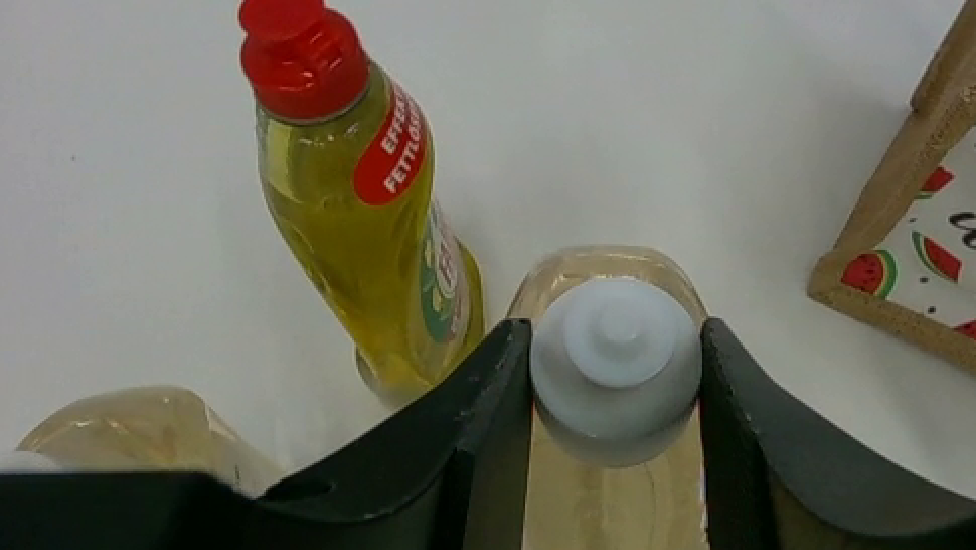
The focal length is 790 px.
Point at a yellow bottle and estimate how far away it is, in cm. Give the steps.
Position in the image: (347, 148)
Edges: (273, 215), (434, 158)
Apparent size = √((434 − 273)² + (215 − 158)²) = 171 px
Physical size ≈ 4.9 cm
Depth = focal length × physical size ÷ apparent size = 790 × 4.9 ÷ 171 = 22.6 cm
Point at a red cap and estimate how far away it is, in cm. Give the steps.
Position in the image: (302, 55)
Edges: (245, 74), (351, 25)
Apparent size = √((351 − 245)² + (74 − 25)²) = 117 px
Physical size ≈ 2.9 cm
Depth = focal length × physical size ÷ apparent size = 790 × 2.9 ÷ 117 = 19.6 cm
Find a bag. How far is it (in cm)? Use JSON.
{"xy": [950, 258], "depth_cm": 30.8}
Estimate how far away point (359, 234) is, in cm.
22.8
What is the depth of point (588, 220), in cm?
39.6
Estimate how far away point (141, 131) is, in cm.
42.0
